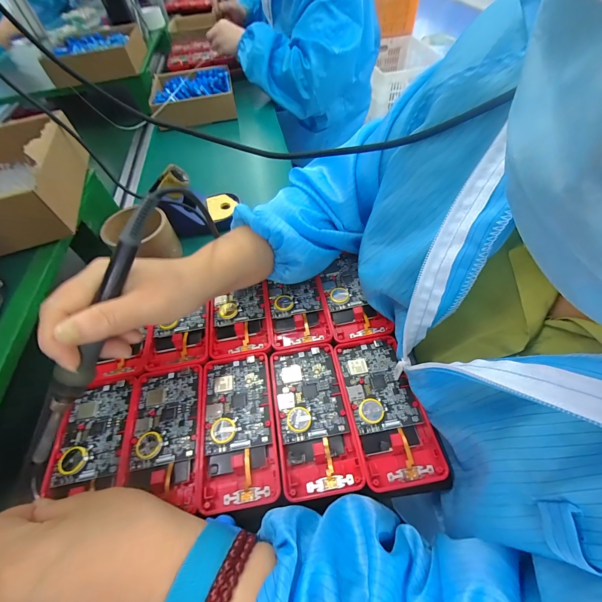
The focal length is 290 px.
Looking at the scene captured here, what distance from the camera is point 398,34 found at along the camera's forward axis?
2.034m

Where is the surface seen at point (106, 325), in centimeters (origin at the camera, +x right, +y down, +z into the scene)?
(-12.3, 1.6, 18.1)

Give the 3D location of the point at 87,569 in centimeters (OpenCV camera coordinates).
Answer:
(-11.0, 13.8, 14.8)

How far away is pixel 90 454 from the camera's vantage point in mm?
243

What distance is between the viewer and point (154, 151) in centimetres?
63.1

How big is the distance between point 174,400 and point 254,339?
9.2cm

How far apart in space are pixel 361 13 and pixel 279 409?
2.748 ft

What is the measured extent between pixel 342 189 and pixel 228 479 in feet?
0.920

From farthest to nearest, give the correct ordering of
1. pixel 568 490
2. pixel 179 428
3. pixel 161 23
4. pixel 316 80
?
pixel 161 23 → pixel 316 80 → pixel 179 428 → pixel 568 490

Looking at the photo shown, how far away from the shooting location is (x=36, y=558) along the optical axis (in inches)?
5.74

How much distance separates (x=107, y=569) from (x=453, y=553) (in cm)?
19.3

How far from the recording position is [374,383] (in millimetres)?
262

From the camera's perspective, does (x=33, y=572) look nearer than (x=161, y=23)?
Yes

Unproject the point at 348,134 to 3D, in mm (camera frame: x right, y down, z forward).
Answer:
(154, -542, 938)

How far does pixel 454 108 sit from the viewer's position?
0.194 meters

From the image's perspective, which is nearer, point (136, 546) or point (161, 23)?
point (136, 546)

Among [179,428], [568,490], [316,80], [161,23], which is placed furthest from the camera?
[161,23]

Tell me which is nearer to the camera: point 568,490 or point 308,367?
point 568,490

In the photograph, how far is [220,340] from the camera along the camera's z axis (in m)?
0.301

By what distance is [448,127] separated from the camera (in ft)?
0.652

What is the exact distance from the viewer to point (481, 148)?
0.195m

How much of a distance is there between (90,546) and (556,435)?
0.825 ft

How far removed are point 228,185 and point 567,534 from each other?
32.67 inches
